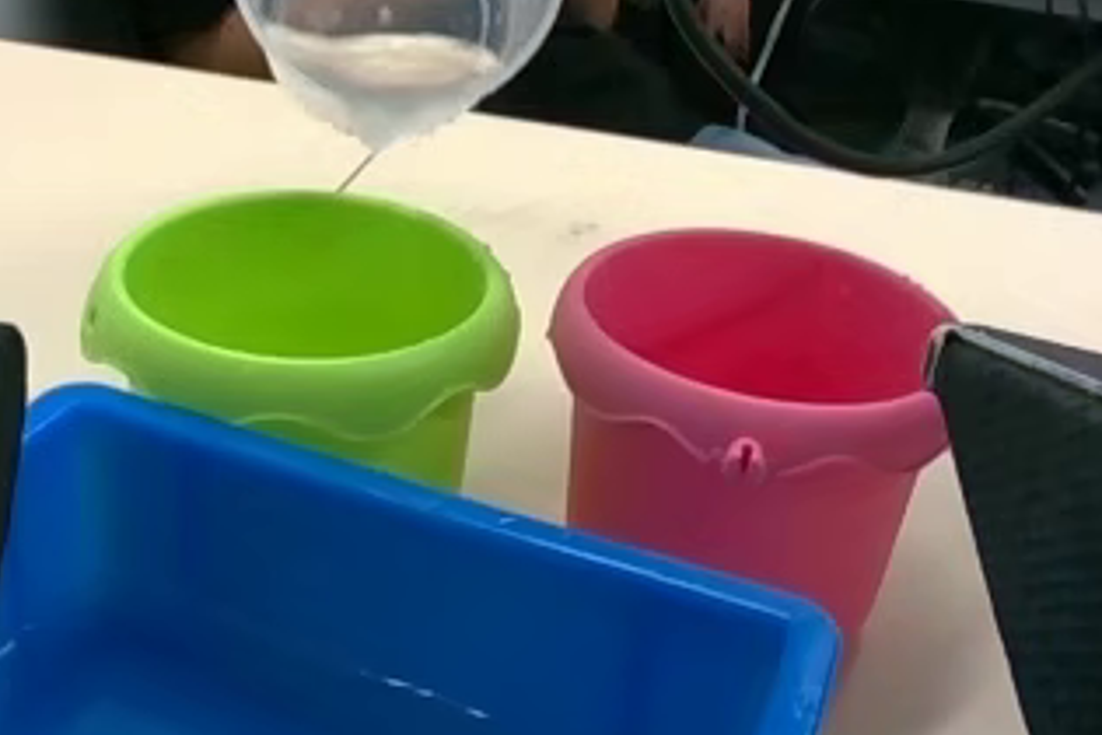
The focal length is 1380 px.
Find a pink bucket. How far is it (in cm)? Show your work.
Location: (760, 414)
Endpoints: (554, 322), (915, 475)
Size in pixels = sqrt((915 - 554)^2 + (475 - 322)^2) = 392 px
Actual size: about 9.9 cm
Distance from the camera = focal length * actual size / size in pixels = 1380 * 9.9 / 392 = 34.9 cm
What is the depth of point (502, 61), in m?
0.41
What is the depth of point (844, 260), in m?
0.38
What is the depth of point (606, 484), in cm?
37.2
